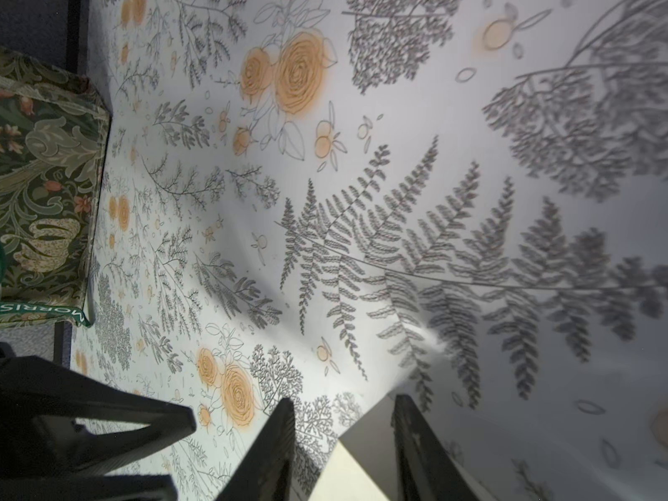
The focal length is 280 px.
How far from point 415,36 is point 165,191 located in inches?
9.61

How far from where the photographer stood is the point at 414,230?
0.373 ft

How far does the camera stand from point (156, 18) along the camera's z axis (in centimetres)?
26.7

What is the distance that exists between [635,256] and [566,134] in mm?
37

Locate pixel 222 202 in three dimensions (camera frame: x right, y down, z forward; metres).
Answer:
(-0.079, -0.032, 0.203)

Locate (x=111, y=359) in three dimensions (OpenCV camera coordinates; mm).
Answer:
(-294, 135, 378)

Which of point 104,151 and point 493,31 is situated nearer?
point 493,31

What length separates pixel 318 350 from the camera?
0.486 feet

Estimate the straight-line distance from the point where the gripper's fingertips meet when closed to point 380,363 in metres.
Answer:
0.036

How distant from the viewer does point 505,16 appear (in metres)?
0.092

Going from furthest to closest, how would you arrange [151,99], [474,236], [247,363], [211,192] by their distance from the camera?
[151,99], [211,192], [247,363], [474,236]

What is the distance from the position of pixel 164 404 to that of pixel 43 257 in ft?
1.318

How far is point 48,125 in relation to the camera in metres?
0.335

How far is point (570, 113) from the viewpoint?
82mm

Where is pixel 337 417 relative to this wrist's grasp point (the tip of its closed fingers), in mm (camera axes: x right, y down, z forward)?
(-1, 27, 46)

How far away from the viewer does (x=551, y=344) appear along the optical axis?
0.283ft

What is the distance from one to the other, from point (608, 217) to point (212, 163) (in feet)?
0.723

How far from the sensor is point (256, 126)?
177mm

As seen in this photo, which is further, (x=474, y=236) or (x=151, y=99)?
(x=151, y=99)

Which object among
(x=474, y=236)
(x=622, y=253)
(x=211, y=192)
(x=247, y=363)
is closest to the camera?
(x=622, y=253)

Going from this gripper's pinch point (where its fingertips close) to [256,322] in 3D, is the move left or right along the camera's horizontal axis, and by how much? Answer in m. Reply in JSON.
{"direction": "left", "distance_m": 0.053}

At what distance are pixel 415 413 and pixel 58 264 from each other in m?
0.527

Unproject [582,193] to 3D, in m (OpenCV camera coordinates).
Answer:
(0.073, -0.016, 0.081)

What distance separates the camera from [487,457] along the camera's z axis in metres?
0.099

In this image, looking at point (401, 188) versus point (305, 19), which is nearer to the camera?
point (401, 188)

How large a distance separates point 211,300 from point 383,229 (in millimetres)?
155

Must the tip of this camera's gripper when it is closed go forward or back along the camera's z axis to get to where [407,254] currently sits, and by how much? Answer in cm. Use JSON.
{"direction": "forward", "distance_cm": 2.1}
